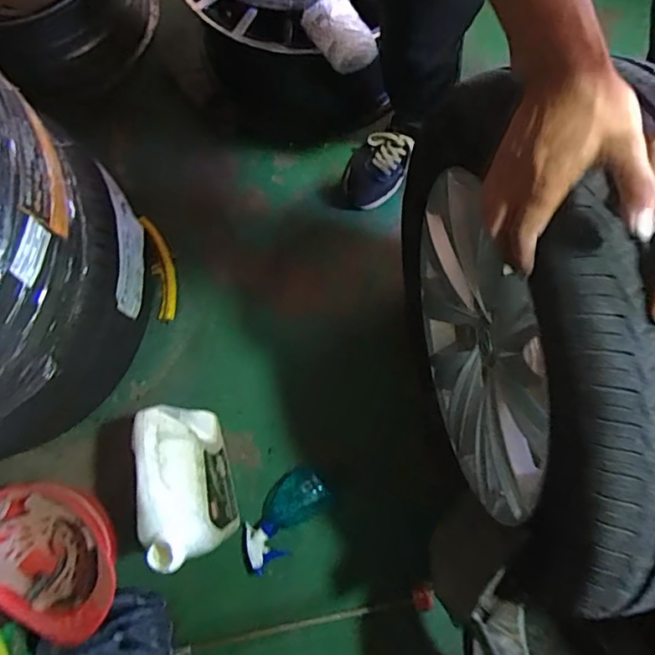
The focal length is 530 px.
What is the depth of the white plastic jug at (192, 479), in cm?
84.7
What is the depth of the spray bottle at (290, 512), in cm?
94.2
